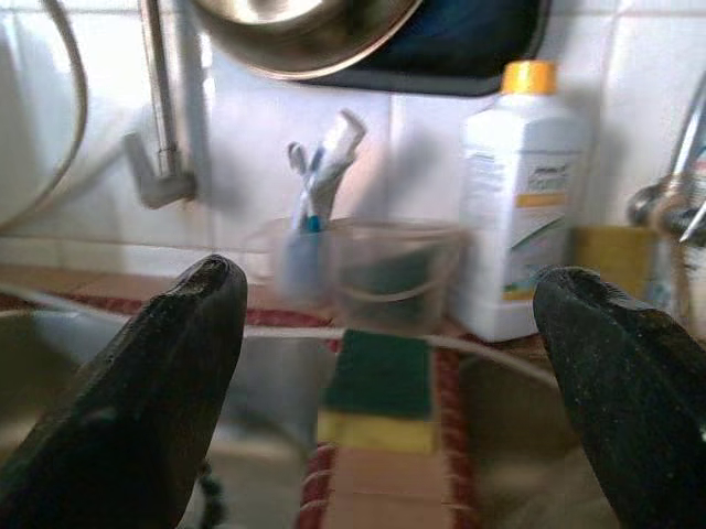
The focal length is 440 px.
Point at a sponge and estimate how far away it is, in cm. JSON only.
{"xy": [376, 408], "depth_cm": 26.0}
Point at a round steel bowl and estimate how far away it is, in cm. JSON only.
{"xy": [285, 39], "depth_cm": 35.4}
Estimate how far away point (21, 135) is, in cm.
47.5
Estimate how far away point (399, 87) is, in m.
0.41
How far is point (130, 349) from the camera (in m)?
0.06
